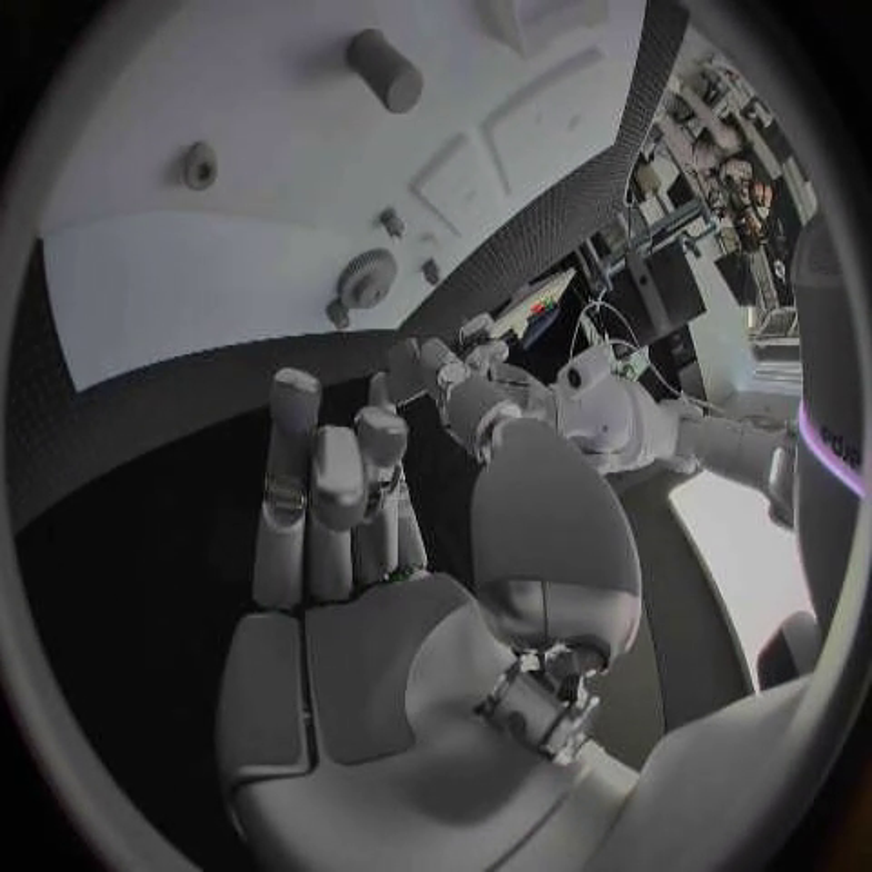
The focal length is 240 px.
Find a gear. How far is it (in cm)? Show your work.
Location: (369, 278)
Edge pixels: (344, 303), (391, 255)
Size in pixels = √((391 − 344)² + (303 − 255)²) = 67 px
Actual size ≈ 5.7 cm
Distance = focal length × actual size / size in pixels = 240 × 5.7 / 67 = 20.4 cm
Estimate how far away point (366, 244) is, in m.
0.178
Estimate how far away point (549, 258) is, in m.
0.500
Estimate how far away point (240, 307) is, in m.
0.140
